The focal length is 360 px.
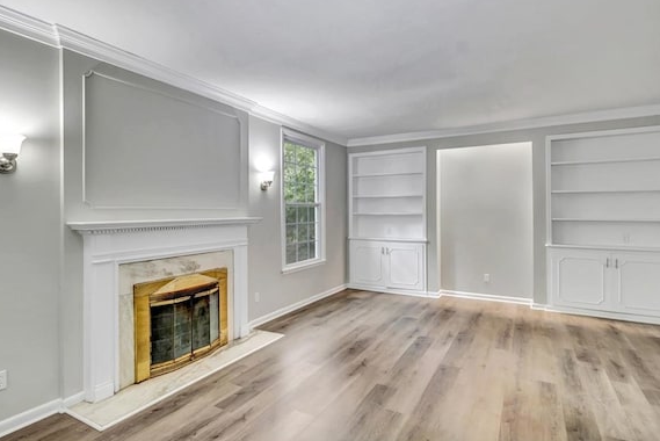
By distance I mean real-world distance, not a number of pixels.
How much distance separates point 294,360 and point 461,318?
2.37 meters

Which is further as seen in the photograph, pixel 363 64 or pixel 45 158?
pixel 363 64

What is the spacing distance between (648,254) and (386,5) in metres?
4.42

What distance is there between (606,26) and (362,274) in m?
4.62

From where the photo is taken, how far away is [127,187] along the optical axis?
2895 millimetres

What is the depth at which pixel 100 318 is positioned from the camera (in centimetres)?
265

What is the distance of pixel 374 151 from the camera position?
20.0ft

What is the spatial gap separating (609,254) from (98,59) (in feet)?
18.8

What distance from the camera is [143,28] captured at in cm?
239

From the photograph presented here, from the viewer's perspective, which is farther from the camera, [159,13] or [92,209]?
[92,209]

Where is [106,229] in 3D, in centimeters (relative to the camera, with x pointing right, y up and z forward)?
(-162, -6, 263)

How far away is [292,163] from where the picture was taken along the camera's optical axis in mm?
5045

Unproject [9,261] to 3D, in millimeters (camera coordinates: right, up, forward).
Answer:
(-1995, -256, 2256)

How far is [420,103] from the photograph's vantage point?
4.11 metres

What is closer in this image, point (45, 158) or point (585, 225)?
point (45, 158)

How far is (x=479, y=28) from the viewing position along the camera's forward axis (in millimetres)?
2393

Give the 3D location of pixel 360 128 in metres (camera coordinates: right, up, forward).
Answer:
(0.44, 1.36, 5.34)

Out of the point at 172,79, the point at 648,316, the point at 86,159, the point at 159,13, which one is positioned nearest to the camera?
the point at 159,13

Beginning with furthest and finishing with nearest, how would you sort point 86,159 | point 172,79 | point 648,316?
point 648,316
point 172,79
point 86,159

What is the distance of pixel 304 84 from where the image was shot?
3.45 m

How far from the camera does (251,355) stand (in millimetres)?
3463

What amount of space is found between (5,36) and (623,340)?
5843 millimetres

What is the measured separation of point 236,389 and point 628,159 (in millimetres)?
5119
